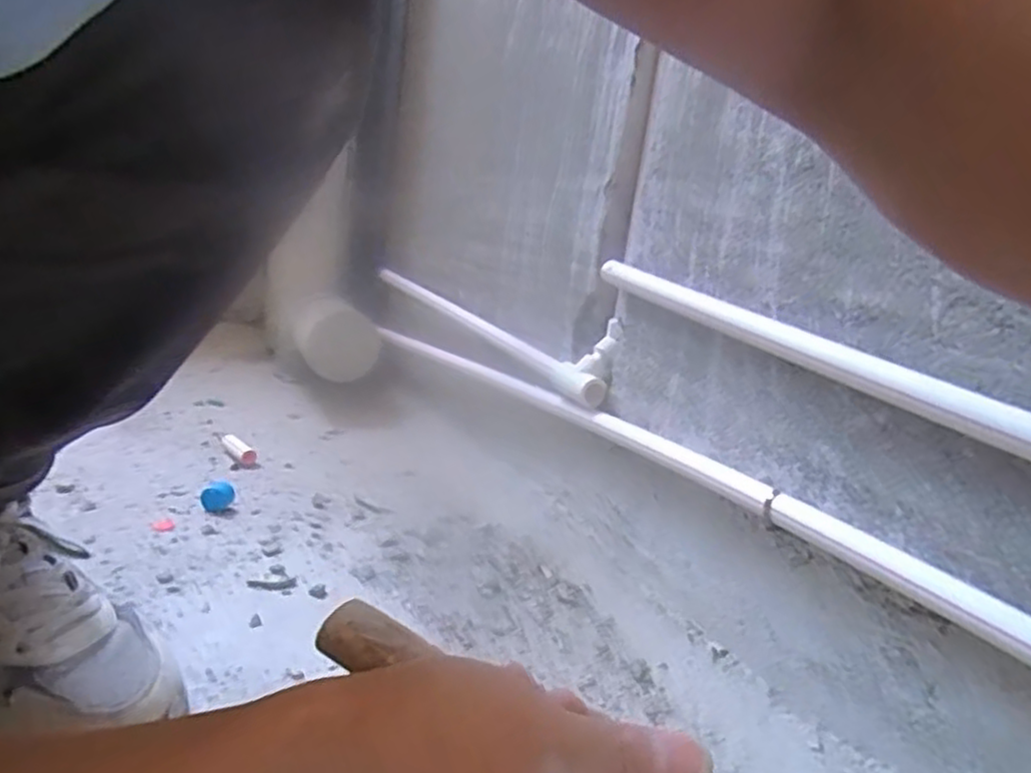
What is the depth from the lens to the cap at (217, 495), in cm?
72.5
